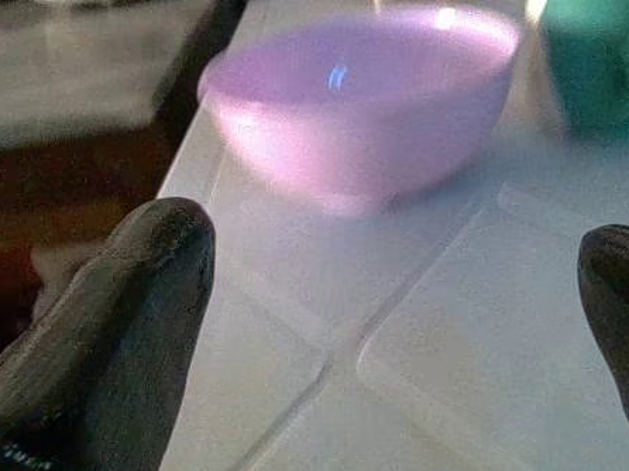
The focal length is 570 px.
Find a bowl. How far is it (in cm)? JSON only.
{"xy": [294, 117], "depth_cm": 20.0}
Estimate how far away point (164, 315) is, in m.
0.075
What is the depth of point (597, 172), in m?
0.259
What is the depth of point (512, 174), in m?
0.267
